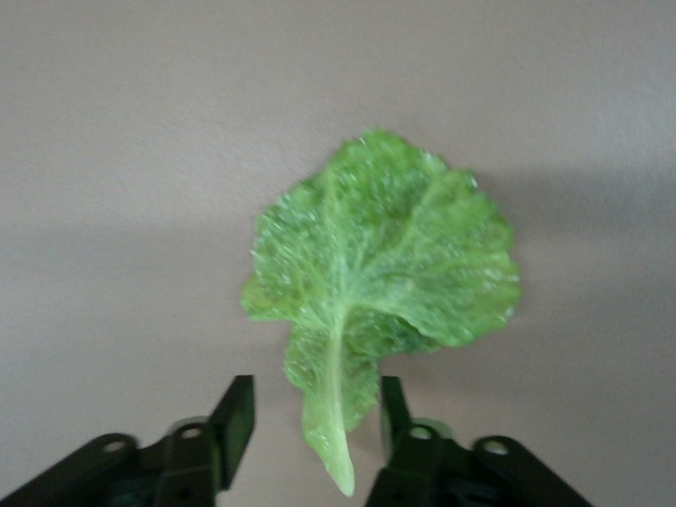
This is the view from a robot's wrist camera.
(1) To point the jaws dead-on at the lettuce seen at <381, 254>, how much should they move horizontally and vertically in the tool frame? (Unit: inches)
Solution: 1.2 inches to the right, 2.4 inches up.
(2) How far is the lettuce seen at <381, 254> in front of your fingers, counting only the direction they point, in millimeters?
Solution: 34 millimeters.
